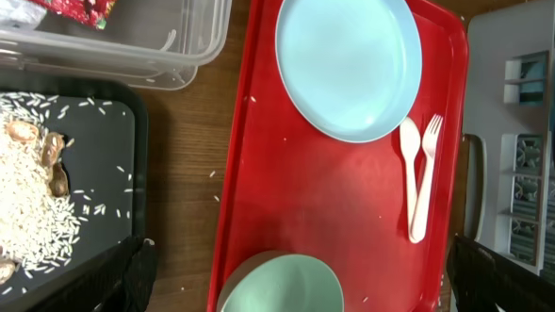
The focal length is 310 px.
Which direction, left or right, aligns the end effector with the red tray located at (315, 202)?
right
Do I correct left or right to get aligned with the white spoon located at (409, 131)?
right
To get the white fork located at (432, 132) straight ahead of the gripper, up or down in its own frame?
down
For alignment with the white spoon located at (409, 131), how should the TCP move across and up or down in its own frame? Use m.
right: 0.130 m, then down: 0.077 m
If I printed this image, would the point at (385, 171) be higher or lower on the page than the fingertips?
higher
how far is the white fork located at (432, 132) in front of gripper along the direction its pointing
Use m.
0.284 m
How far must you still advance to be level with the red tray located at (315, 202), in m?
0.190 m
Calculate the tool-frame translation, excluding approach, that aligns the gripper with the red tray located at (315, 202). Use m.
right: 0.014 m, then down: 0.124 m
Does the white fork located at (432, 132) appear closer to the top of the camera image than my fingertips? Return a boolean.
true
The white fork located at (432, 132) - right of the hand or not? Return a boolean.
true
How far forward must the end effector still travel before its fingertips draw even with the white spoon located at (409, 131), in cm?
26.7 cm
